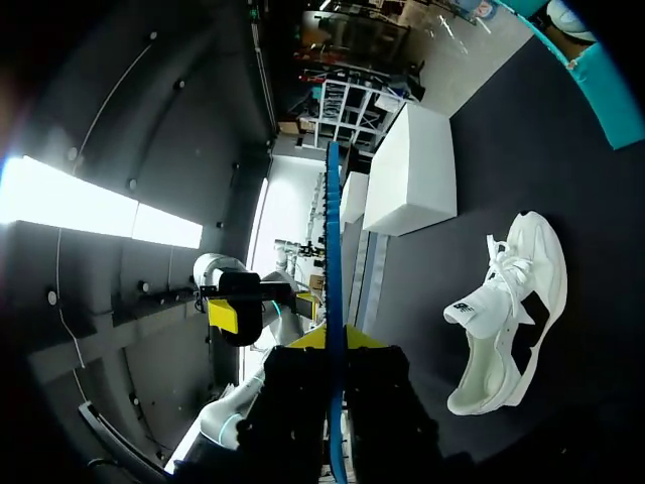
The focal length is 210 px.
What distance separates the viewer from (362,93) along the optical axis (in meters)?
3.006

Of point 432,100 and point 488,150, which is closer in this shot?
point 488,150

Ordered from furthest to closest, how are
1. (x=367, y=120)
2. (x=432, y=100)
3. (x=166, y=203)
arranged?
(x=367, y=120) → (x=166, y=203) → (x=432, y=100)

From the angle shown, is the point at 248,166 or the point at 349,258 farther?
the point at 248,166

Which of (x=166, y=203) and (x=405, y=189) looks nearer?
(x=405, y=189)

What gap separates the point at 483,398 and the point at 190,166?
3.920 meters

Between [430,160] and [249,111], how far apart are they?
172.25 inches

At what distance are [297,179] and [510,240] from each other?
15.868 ft

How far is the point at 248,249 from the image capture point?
14.679 feet

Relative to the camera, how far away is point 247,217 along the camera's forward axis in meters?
4.499

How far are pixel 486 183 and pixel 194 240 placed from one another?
2.604 m

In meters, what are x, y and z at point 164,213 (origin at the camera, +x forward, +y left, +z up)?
(1.428, 1.565, 0.315)

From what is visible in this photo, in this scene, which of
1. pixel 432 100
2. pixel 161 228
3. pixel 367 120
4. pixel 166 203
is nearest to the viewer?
pixel 161 228

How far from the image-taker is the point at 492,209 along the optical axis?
0.322m

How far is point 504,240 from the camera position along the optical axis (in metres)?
0.286

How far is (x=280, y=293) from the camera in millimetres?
296

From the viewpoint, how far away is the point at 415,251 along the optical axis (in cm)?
63.6

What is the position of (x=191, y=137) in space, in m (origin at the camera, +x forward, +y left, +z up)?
(2.407, 2.285, 1.733)

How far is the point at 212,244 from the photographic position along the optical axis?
404.4 centimetres

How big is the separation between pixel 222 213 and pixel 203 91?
108.23 inches

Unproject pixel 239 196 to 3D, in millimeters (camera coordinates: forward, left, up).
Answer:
(4476, 2296, 1215)

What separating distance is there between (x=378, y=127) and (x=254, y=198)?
3.133 meters

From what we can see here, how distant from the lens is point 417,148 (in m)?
0.436
